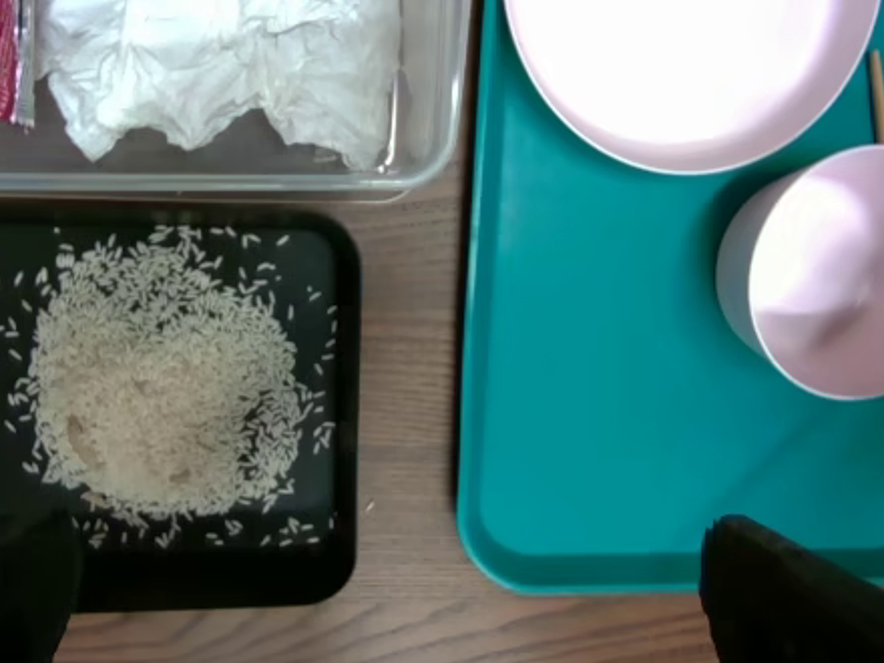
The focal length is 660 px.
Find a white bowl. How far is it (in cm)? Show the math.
Location: (694, 43)
Endpoints: (521, 60), (860, 60)
Size in the image = 860 - 521 = 339 px
Physical size ≈ 17.0 cm
Distance = focal length × physical size / size in the image = 660 × 17.0 / 339 = 33.1 cm
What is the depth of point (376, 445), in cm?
34.4
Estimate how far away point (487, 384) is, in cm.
34.2
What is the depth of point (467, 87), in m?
0.321
